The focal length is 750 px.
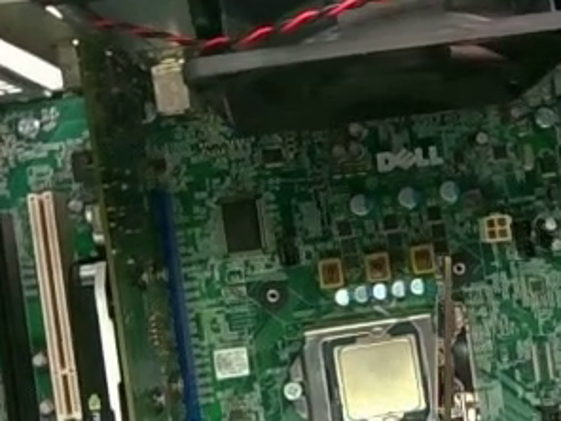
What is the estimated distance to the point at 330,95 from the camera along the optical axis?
0.203 m

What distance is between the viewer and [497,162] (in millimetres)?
295

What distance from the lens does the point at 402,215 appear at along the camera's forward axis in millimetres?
297

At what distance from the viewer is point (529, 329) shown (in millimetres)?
291

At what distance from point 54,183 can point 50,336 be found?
0.060 meters

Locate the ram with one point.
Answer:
(448,376)

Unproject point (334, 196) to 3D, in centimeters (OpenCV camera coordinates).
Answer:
(2.2, -0.6, 30.1)

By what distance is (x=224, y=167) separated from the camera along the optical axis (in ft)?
1.002

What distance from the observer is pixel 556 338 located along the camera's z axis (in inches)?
11.39

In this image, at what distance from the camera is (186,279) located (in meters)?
0.304

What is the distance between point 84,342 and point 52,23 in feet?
0.304

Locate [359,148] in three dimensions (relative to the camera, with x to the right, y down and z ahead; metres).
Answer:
(0.032, -0.024, 0.299)

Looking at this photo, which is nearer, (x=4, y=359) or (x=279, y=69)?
(x=279, y=69)

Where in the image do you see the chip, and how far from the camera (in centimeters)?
(376, 384), 29.0 centimeters

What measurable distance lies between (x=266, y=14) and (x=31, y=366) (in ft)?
0.635

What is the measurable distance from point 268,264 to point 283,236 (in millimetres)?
13

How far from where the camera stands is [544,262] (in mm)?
292

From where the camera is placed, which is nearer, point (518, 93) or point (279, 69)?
point (279, 69)

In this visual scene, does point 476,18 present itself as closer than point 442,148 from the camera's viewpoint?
Yes
